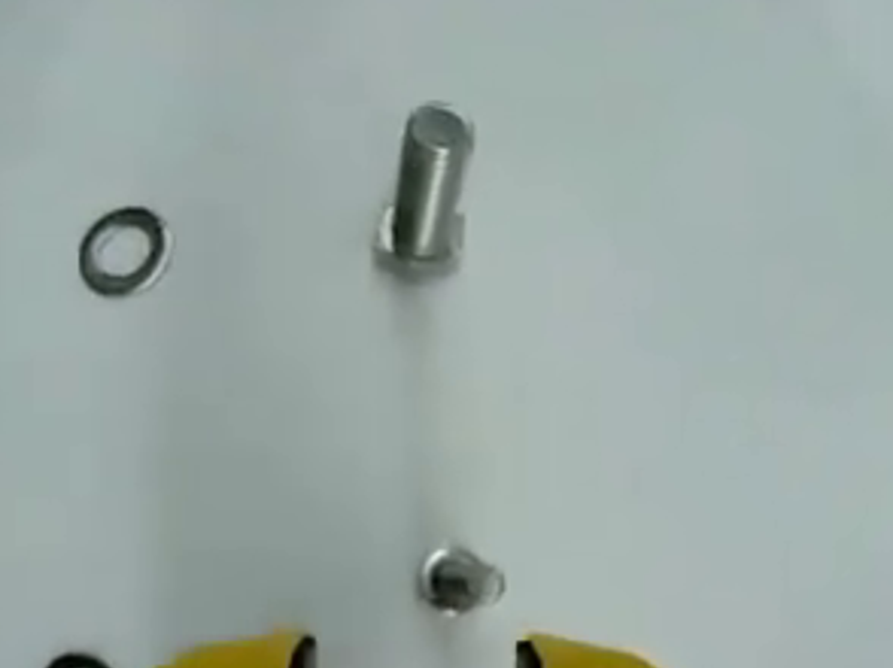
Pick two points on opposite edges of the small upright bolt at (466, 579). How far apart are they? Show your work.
Actual span ≈ 2.6 cm
Edge pixels: (417, 579), (502, 579)
Span in pixels = 502 − 417 = 85 px
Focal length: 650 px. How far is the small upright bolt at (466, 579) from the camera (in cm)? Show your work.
Distance = focal length × actual span / span in pixels = 650 × 2.6 / 85 = 19.9 cm
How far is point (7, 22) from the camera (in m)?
0.25
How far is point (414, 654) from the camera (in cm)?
17.8
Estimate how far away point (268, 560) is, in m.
0.18
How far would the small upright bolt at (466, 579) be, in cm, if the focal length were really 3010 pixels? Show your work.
Distance = focal length × actual span / span in pixels = 3010 × 2.6 / 85 = 92.1 cm
